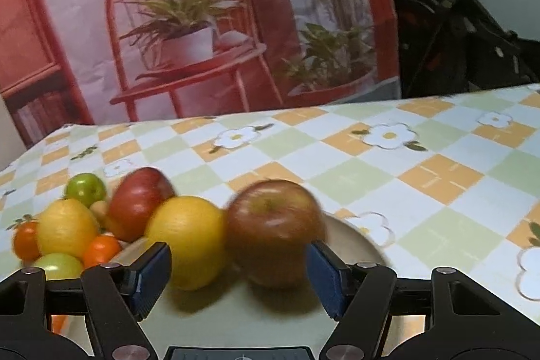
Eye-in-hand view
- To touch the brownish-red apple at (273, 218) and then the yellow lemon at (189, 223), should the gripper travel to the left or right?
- Left.
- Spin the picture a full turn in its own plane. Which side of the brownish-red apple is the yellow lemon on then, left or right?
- Left.
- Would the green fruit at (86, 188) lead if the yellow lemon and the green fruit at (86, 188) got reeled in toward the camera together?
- No.
